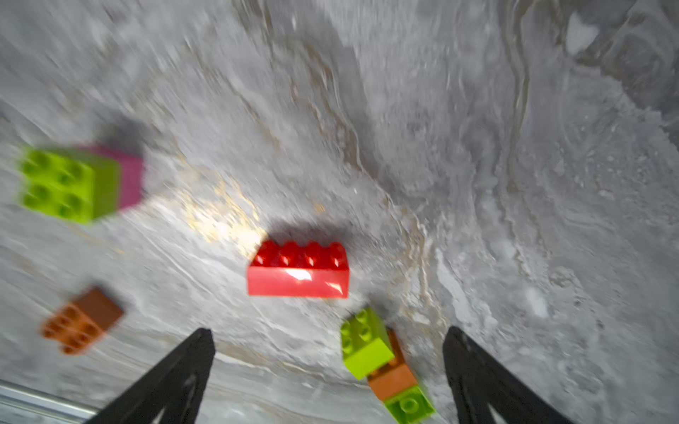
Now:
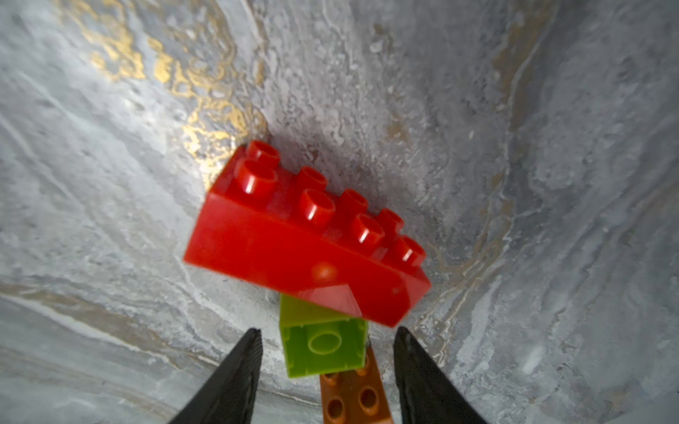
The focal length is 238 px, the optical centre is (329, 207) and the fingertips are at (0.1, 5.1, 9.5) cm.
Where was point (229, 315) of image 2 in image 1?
[288, 330]
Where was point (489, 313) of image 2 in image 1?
[453, 276]
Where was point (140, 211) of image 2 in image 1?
[233, 288]
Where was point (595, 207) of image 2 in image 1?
[466, 184]
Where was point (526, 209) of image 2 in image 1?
[417, 206]
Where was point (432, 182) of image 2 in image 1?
[352, 220]
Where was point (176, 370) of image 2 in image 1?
[276, 376]
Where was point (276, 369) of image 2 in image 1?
[331, 361]
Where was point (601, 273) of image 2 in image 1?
[521, 216]
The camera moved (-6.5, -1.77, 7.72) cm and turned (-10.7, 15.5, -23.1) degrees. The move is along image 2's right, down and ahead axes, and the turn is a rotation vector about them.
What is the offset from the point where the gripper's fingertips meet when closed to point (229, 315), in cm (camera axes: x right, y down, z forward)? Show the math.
In image 1: (288, 330)
Lens distortion: small, but non-square pixels can throw off triangulation
Depth ≈ 10.6 cm
Right of the camera ≈ -4.5 cm
Down from the camera ≈ 4.5 cm
Offset = (right, down, depth) - fingertips = (-4.5, 4.5, 10.6) - (0.1, 5.1, 9.5) = (-4.6, -0.6, 1.1) cm
Between the fingers? maybe
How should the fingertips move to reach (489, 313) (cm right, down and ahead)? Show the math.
In image 1: (453, 276)
Lens distortion: small
Without the rotation = (453, 276) rotated by (10.7, -15.5, 23.1) degrees = (354, 253)
Parallax in x = 354 - 489 = -135 px
Pixels from centre = 354 - 329 = 25 px
Depth = (focal length · move right - pixels from centre · move ahead) / parallax = (238 · (-6.5) - 25 · 7.72) / (-135) = (-1547 - 193) / (-135) = -1740 / (-135) = 12.9 cm
Right of the camera ≈ 8.7 cm
Down from the camera ≈ 5.4 cm
Offset = (right, down, depth) - fingertips = (8.7, 5.4, 12.9) - (0.1, 5.1, 9.5) = (8.6, 0.3, 3.4) cm
Between the fingers? no
